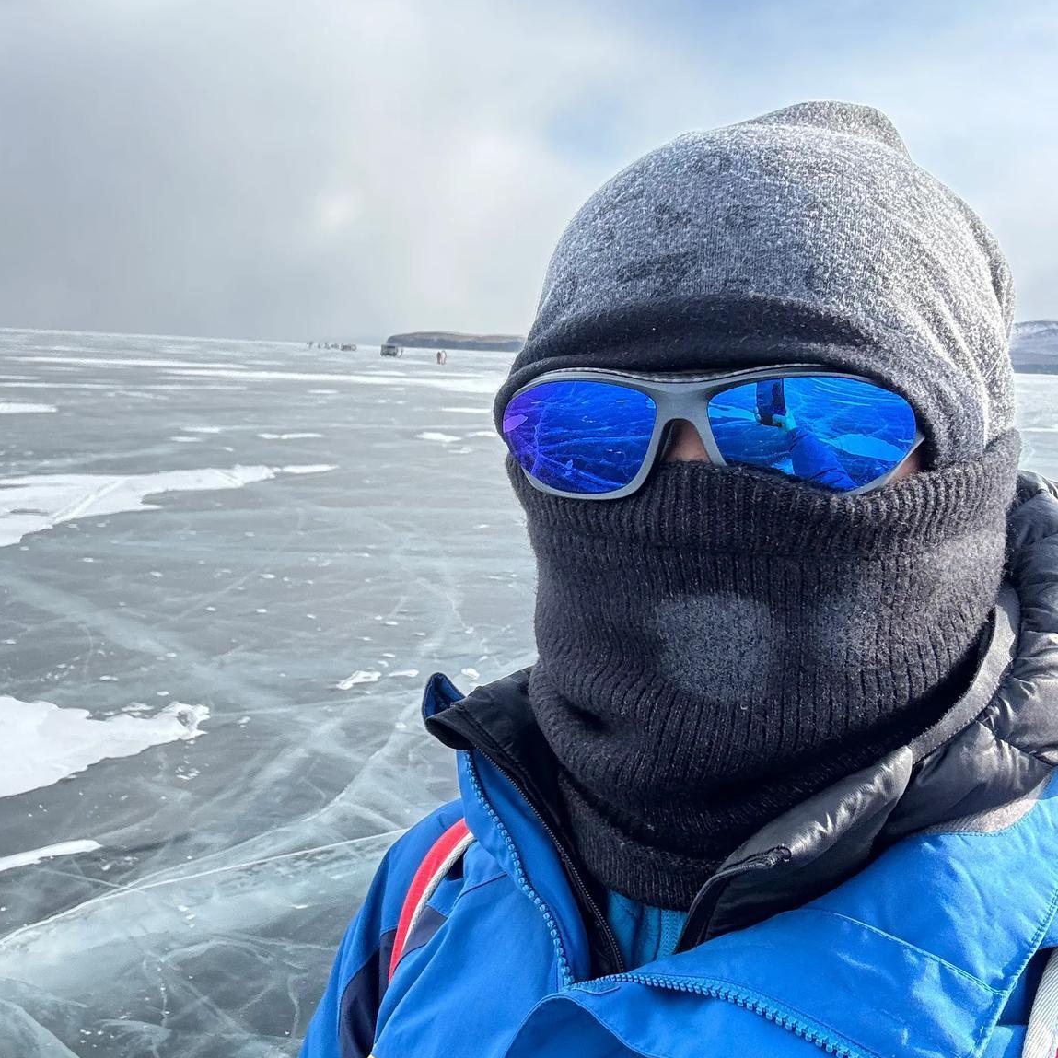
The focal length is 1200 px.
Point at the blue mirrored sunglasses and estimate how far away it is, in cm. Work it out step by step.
Location: (726, 420)
Edges: (502, 429), (917, 426)
Apparent span = sqrt((917 - 502)^2 + (429 - 426)^2) = 415 px
Real span ≈ 14.2 cm
Depth = focal length * real span / apparent span = 1200 * 14.2 / 415 = 41.1 cm
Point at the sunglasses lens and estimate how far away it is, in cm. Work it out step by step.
Location: (815, 429)
Edges: (709, 418), (913, 436)
Apparent span = sqrt((913 - 709)^2 + (436 - 418)^2) = 205 px
Real span ≈ 6.8 cm
Depth = focal length * real span / apparent span = 1200 * 6.8 / 205 = 39.8 cm
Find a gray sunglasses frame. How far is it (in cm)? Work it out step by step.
Location: (693, 412)
Edges: (502, 418), (917, 418)
Apparent span = 917 - 502 = 415 px
Real span ≈ 14.2 cm
Depth = focal length * real span / apparent span = 1200 * 14.2 / 415 = 41.1 cm
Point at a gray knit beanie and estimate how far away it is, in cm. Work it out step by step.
Location: (786, 272)
Edges: (560, 244), (1013, 300)
Apparent span = sqrt((1013 - 560)^2 + (300 - 244)^2) = 456 px
Real span ≈ 16.1 cm
Depth = focal length * real span / apparent span = 1200 * 16.1 / 456 = 42.4 cm
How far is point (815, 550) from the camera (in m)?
0.400
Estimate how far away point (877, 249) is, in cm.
41.1
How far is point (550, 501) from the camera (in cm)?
44.6
